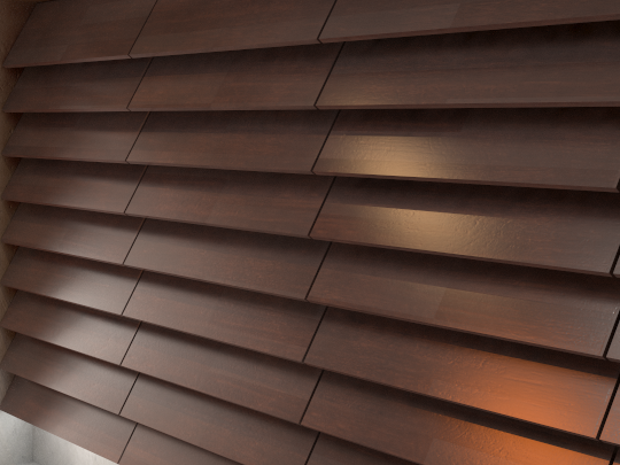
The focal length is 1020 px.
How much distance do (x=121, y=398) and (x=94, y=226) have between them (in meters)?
0.69

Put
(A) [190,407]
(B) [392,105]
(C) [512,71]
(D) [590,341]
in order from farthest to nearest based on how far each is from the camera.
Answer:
1. (A) [190,407]
2. (B) [392,105]
3. (C) [512,71]
4. (D) [590,341]

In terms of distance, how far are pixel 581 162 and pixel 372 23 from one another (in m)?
0.76

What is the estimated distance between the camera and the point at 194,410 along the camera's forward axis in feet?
11.5

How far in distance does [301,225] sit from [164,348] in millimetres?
885

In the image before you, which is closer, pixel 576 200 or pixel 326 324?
pixel 576 200

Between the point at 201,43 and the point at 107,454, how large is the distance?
1.60m

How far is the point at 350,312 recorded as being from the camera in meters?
3.01

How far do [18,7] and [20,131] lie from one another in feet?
1.77

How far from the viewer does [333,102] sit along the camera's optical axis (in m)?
2.93

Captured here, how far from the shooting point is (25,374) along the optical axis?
169 inches

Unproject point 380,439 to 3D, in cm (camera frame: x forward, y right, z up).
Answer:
(283, 20, -58)

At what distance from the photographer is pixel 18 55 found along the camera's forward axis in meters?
4.31

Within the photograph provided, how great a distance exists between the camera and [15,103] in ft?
14.2

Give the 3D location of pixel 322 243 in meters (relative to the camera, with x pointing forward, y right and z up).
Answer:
(3.10, 0.04, -0.04)

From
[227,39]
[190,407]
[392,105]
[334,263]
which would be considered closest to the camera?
[392,105]

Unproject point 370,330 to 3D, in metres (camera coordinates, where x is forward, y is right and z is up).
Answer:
(2.93, 0.17, -0.28)

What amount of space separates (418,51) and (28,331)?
2.29 meters

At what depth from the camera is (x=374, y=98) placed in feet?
9.25

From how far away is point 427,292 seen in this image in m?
2.74

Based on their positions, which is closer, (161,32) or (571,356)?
(571,356)

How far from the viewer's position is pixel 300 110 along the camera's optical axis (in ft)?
10.4

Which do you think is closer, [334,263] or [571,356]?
[571,356]
